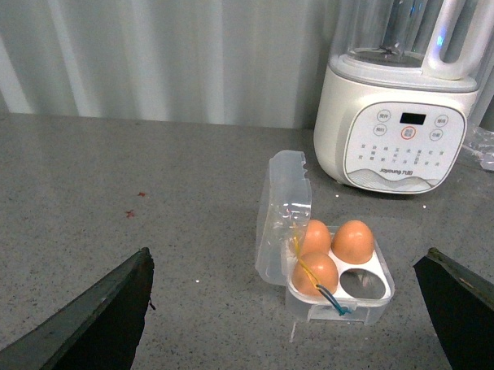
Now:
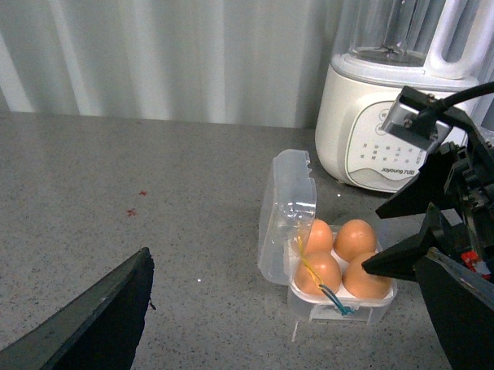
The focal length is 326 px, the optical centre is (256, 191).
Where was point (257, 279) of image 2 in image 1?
[255, 280]
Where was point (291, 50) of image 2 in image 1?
[290, 51]
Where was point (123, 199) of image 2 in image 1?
[122, 200]
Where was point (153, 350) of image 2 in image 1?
[151, 351]
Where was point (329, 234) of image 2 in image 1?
[326, 235]
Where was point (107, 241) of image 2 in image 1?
[105, 242]
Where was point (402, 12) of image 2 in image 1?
[400, 12]
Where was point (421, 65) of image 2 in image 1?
[419, 66]
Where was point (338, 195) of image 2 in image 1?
[337, 196]
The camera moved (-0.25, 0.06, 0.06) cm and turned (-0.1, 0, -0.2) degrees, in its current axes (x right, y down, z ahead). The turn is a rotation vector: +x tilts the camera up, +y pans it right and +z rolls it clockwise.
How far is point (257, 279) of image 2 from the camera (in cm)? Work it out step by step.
In image 1: (255, 280)
Lens distortion: small
Without the rotation = (255, 280) rotated by (0.1, 0, 0.2) degrees = (255, 279)
Shift in x = 255 − 257 = -2 px, too small to triangulate
Depth ≈ 34.2 cm
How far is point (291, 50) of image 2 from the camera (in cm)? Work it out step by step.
In image 1: (290, 51)
Lens distortion: small
Without the rotation = (290, 51) rotated by (0.1, 0, 0.2) degrees = (291, 50)
Shift in x = 291 − 291 = 0 px, too small to triangulate
Depth ≈ 63.2 cm
